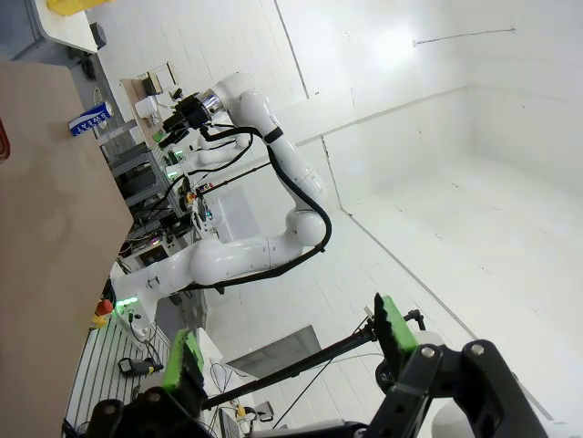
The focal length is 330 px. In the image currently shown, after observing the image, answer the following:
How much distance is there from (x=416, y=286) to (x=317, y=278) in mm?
1091

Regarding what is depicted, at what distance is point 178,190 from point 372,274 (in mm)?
1988

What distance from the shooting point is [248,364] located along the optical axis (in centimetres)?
123.4

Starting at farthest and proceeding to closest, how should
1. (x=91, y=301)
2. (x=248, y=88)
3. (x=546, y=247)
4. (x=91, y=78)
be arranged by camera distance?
(x=91, y=78)
(x=546, y=247)
(x=248, y=88)
(x=91, y=301)

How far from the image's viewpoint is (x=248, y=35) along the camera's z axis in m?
3.24

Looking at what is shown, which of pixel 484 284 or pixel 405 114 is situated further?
pixel 405 114

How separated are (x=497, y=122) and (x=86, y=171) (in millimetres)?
4507

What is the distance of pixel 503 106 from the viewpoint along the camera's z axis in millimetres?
3390

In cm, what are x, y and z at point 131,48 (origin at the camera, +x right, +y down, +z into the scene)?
(-200.2, -221.6, 312.6)

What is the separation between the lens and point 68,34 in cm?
81.9

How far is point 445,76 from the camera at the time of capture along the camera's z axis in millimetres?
3721

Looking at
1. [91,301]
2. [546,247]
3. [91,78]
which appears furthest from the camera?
[91,78]

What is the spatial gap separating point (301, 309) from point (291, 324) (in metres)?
0.19

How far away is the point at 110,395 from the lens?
681 mm

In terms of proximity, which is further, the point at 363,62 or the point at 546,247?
the point at 363,62

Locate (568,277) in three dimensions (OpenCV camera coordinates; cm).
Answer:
(232.2, 37.0, 213.7)

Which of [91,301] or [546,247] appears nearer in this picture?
[91,301]

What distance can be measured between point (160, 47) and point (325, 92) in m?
2.05

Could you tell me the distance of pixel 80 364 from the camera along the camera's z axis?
623 mm

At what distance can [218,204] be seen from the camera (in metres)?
2.85

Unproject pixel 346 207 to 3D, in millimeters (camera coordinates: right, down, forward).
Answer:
(643, -371, 4425)

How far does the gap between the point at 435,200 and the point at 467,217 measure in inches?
22.36

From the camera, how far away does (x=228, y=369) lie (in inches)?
53.12
